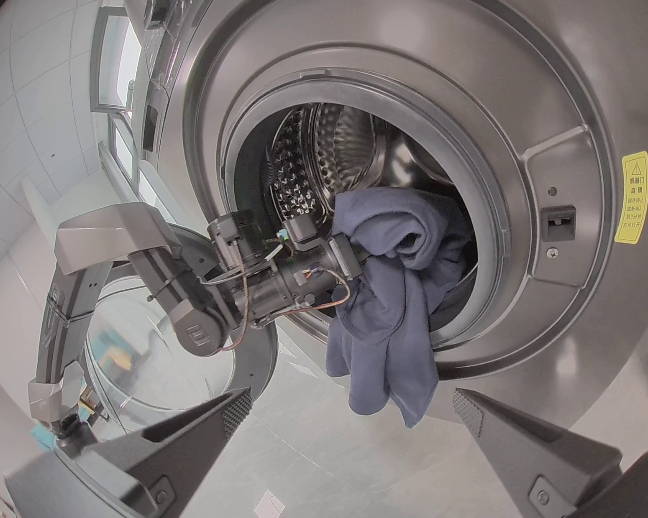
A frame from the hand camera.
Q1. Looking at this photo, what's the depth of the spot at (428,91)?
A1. ~3.7 inches

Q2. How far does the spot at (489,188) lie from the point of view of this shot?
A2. ~4.1 inches

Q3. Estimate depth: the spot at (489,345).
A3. ~6.8 inches

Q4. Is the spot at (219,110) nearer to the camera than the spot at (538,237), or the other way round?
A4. The spot at (538,237)

